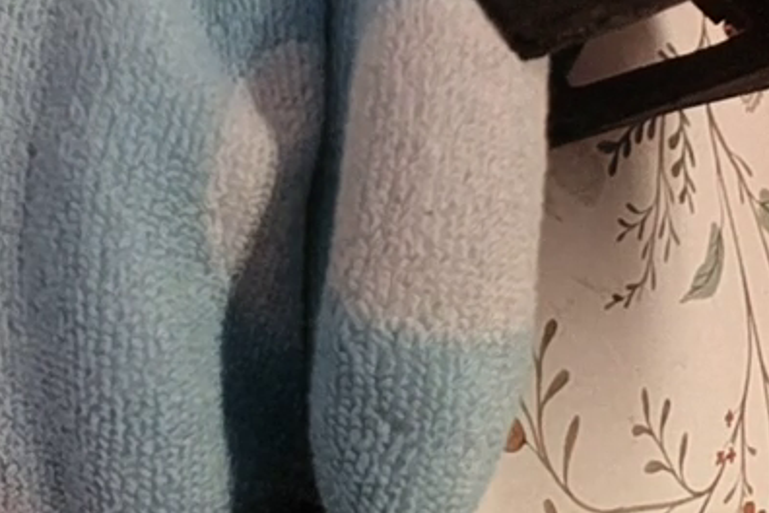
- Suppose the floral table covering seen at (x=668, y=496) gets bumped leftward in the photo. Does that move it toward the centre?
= yes
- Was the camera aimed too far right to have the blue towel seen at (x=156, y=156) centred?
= yes
